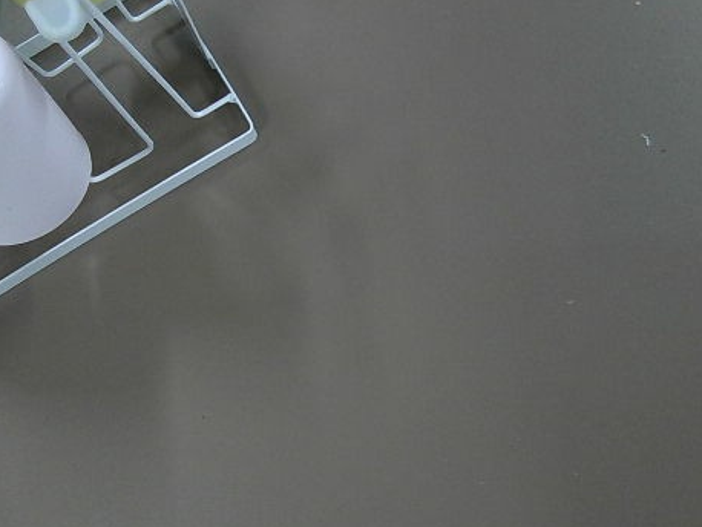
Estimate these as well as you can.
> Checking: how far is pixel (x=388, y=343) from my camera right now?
397 millimeters
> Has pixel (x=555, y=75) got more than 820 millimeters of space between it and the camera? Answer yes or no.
no
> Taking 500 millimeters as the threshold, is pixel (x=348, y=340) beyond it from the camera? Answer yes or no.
no
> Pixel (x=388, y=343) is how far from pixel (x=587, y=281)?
115 millimeters
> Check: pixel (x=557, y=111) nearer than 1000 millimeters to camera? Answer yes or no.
yes
